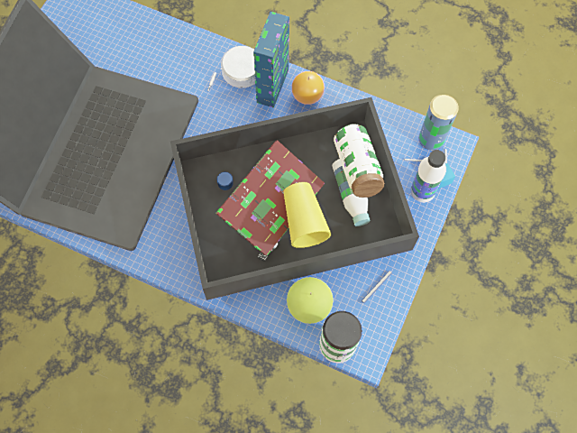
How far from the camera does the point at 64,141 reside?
147.9cm

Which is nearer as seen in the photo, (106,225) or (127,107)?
(106,225)

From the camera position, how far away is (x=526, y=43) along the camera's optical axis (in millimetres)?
2523

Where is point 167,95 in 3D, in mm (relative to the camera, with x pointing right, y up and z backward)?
(-248, 248, -1520)

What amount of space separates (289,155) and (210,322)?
0.909 m

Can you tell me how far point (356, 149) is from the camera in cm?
136.2

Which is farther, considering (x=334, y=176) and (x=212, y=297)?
(x=334, y=176)

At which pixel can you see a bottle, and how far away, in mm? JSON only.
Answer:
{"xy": [428, 176], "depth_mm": 1348}

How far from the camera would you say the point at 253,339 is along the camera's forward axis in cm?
213.7

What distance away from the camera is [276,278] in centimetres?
135.4

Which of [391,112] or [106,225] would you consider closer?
[106,225]

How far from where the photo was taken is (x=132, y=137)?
1.483 metres

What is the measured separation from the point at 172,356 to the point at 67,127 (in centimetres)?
86.1

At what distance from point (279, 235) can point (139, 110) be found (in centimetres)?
40.2

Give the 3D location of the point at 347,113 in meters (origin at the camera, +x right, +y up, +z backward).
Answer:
(0.117, 0.204, -1.466)

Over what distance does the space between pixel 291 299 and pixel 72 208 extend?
0.465 meters

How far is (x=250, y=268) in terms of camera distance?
1.392m

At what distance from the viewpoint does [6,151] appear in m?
1.376
